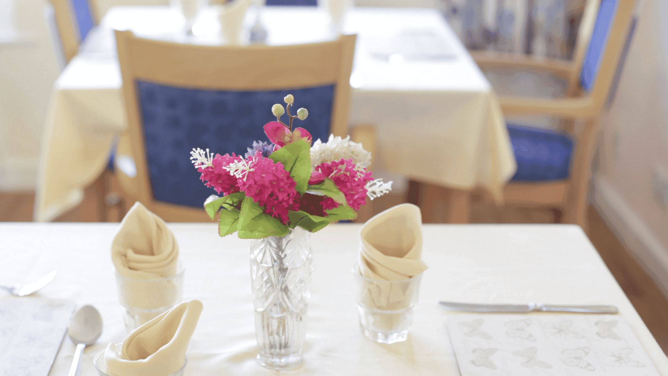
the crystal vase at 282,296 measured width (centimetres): 5.7
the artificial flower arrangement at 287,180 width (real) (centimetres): 17.7
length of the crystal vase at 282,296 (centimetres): 14.0
